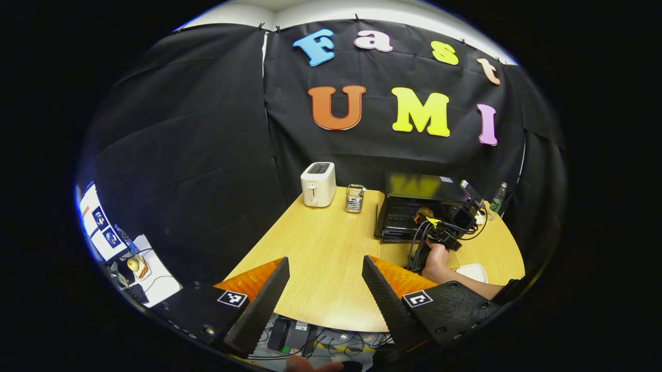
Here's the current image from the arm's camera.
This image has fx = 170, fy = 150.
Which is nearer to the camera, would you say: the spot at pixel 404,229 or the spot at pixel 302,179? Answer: The spot at pixel 404,229
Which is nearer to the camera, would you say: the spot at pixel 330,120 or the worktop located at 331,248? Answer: The worktop located at 331,248
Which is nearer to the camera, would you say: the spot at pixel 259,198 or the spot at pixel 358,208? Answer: The spot at pixel 358,208
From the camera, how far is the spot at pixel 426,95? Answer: 604 millimetres
